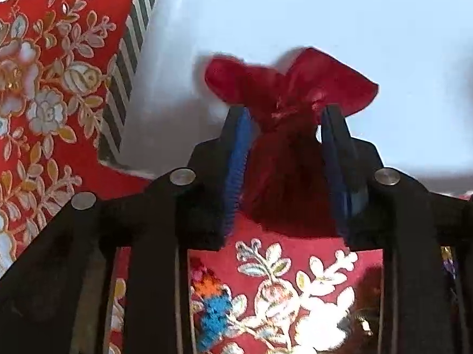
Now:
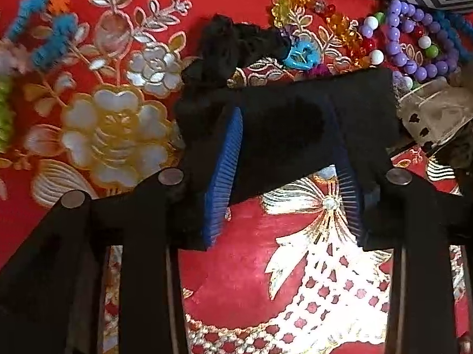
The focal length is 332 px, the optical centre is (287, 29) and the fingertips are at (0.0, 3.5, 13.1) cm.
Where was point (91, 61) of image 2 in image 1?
[257, 331]
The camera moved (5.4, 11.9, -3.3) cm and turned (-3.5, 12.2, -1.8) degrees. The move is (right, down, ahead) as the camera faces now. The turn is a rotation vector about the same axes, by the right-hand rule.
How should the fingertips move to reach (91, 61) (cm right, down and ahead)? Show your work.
Same point in image 1: (257, 331)
Lens distortion: too large to triangulate
Depth by eye ≈ 14.1 cm
Right of the camera ≈ -9.5 cm
Down from the camera ≈ 1.6 cm
Offset = (right, down, depth) - fingertips = (-9.5, 1.6, 14.1) - (0.0, 3.5, 13.1) = (-9.5, -1.9, 1.0) cm
Between the fingers? no
